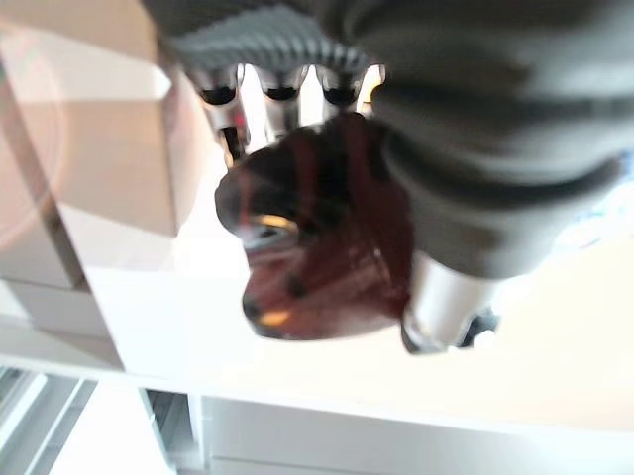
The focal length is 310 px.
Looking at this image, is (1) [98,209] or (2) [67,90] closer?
(2) [67,90]

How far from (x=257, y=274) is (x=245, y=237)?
13mm

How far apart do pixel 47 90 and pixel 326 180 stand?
103mm

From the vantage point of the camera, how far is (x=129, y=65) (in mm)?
100

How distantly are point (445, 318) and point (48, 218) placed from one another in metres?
0.182

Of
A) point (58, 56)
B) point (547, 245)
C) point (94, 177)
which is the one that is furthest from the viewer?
point (94, 177)

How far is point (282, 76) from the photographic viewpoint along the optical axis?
109 mm

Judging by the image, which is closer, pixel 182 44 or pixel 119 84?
pixel 182 44

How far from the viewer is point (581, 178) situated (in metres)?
0.050

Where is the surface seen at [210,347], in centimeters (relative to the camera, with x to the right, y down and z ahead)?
(-7.4, 6.1, 20.2)

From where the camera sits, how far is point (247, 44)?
7.3 centimetres

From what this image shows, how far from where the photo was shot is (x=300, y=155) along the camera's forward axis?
102mm

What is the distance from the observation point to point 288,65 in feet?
0.266

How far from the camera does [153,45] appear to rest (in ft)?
0.315

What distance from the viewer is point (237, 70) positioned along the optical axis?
10.6 centimetres

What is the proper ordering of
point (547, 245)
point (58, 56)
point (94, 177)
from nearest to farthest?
1. point (547, 245)
2. point (58, 56)
3. point (94, 177)

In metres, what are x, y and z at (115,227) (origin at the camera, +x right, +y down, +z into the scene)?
(-0.096, -0.013, 0.142)

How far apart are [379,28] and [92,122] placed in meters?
0.114

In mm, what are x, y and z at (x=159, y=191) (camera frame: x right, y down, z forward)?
(-68, -27, 129)

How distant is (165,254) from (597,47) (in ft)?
0.530

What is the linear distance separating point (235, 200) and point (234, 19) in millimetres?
52

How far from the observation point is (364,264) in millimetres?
96
